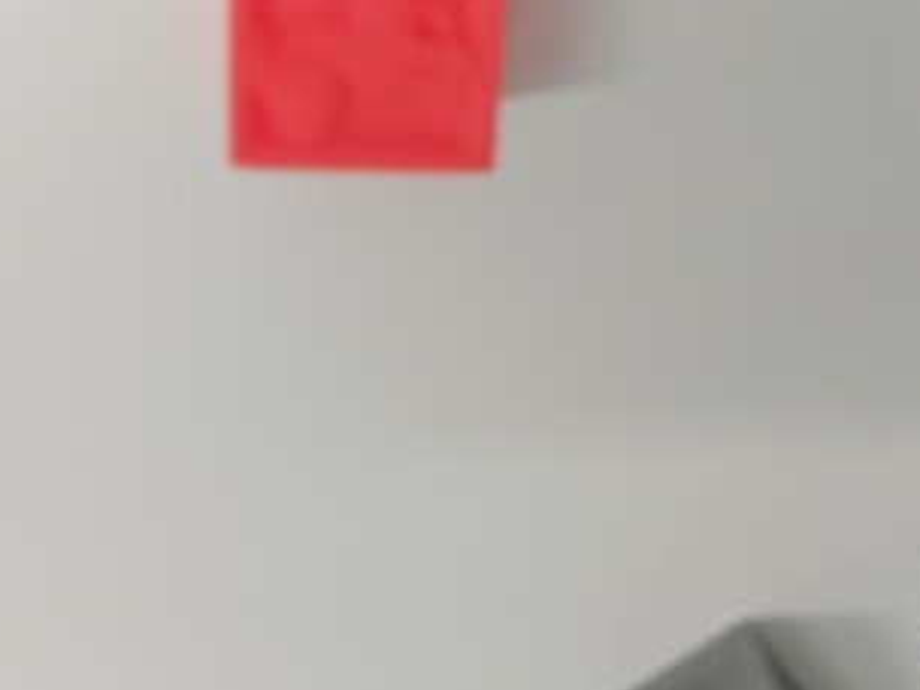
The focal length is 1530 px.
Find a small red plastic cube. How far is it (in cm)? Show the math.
Position in the image: (367, 19)
Opposite edges: (234, 17), (500, 23)
Span in the image = √((500 - 234)² + (23 - 17)²) = 266 px
True span ≈ 5.2 cm
Depth = focal length × true span / span in the image = 1530 × 5.2 / 266 = 29.9 cm
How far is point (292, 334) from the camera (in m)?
0.37
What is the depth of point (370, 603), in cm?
39.4
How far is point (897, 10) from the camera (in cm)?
34.7
